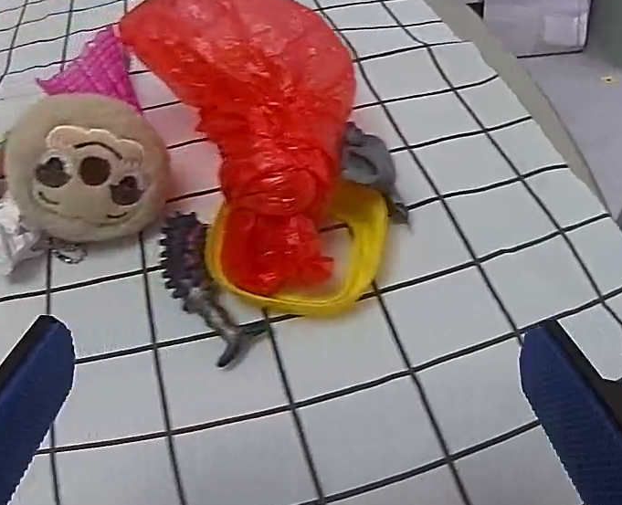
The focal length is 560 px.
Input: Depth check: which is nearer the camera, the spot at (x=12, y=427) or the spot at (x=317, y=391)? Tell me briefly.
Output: I'd say the spot at (x=12, y=427).
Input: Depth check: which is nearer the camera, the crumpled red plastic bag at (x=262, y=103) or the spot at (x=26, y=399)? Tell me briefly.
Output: I'd say the spot at (x=26, y=399).
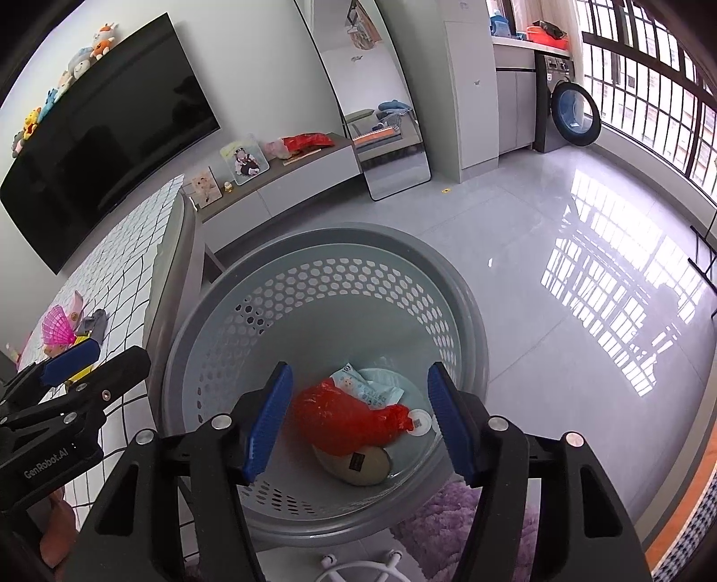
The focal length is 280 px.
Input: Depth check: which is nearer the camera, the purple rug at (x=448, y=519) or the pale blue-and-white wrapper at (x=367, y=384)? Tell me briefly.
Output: I'd say the purple rug.
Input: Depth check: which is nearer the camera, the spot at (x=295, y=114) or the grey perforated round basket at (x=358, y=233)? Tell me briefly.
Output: I'd say the grey perforated round basket at (x=358, y=233).
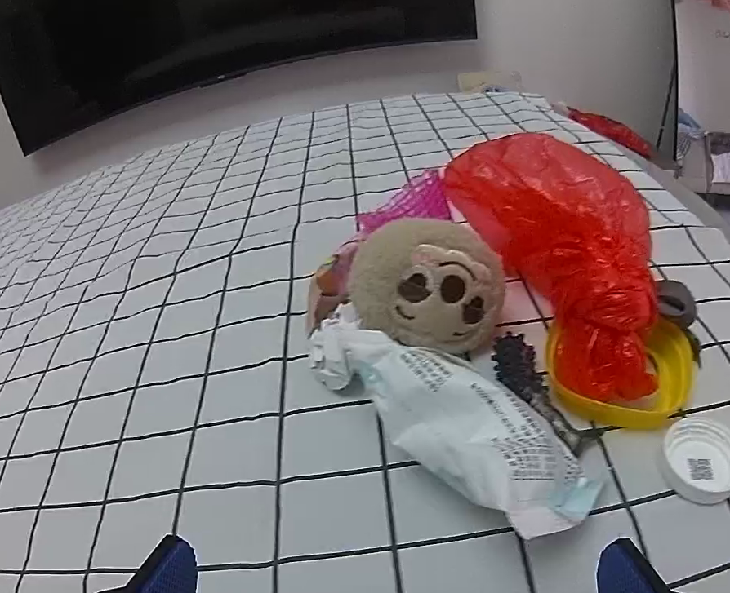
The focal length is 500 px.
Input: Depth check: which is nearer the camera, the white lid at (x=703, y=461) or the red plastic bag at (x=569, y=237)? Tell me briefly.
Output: I'd say the white lid.
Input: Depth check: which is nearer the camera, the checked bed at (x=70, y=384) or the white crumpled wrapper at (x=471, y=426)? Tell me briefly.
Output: I'd say the white crumpled wrapper.
